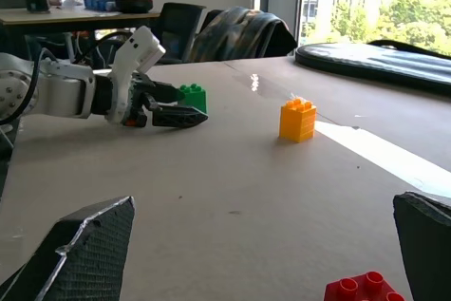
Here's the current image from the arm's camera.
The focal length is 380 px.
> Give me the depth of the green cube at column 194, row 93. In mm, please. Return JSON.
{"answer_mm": 484}
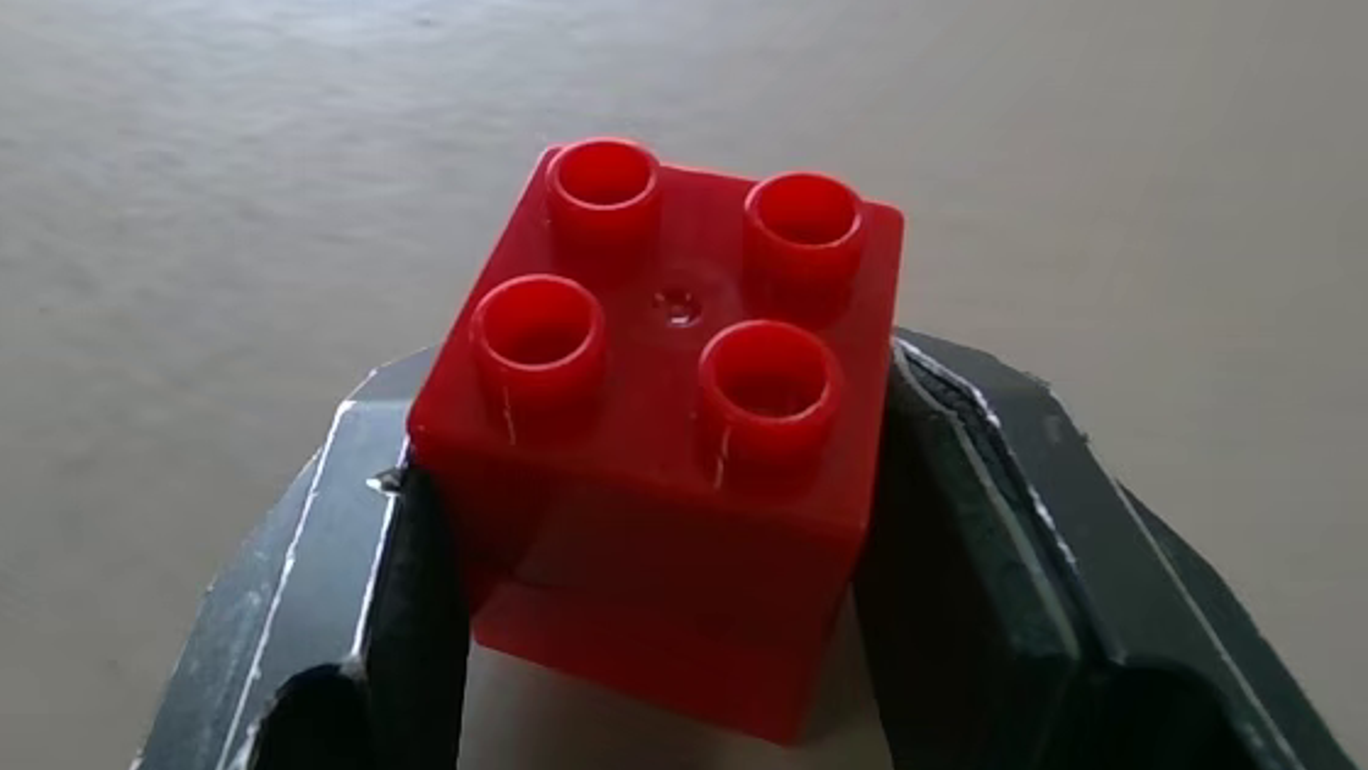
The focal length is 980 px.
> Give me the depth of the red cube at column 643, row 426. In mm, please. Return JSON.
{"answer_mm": 69}
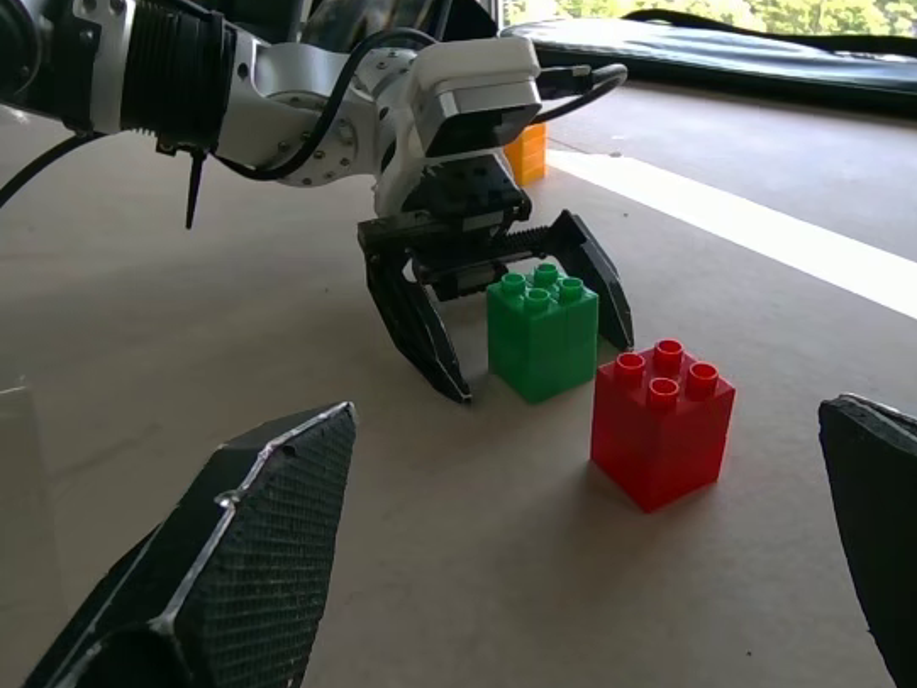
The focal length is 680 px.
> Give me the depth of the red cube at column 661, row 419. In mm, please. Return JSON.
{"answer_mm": 183}
